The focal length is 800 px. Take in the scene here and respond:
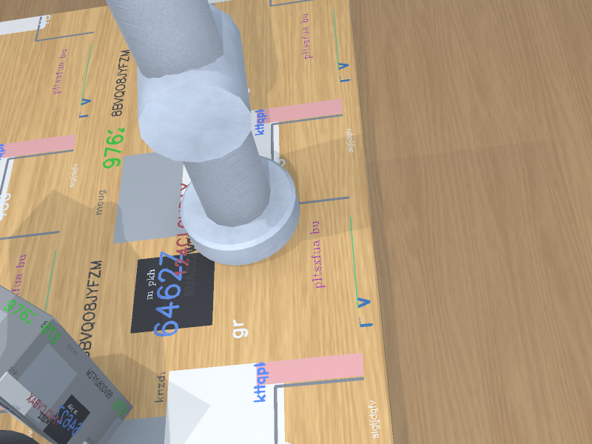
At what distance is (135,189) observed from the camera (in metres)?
0.85

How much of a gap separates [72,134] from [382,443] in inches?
19.93

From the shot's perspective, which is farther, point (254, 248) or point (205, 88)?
point (254, 248)

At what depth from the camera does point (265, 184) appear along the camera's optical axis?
2.481 feet

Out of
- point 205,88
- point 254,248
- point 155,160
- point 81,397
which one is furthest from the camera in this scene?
point 155,160

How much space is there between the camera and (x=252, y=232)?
754 mm

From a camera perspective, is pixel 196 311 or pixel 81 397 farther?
pixel 196 311

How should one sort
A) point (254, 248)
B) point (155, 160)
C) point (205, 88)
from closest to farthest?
1. point (205, 88)
2. point (254, 248)
3. point (155, 160)

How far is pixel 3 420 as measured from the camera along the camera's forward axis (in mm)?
725

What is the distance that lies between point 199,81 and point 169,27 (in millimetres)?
48

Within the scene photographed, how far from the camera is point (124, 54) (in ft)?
3.22

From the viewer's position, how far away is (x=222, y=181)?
2.312ft

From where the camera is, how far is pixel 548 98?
1792 millimetres

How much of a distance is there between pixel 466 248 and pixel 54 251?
0.98m

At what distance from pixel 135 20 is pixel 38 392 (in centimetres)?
27.9

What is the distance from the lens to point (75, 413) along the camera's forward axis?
63.8 cm

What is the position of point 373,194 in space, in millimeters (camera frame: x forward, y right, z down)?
(1722, 167, -60)

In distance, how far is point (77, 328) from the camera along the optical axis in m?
0.77

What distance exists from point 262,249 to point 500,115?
3.840 ft

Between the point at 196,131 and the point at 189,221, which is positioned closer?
the point at 196,131

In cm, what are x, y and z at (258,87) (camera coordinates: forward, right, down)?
(91.1, -4.3, -15.4)

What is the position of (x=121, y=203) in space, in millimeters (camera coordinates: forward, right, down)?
(846, -185, -19)

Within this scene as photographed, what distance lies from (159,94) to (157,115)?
22 millimetres
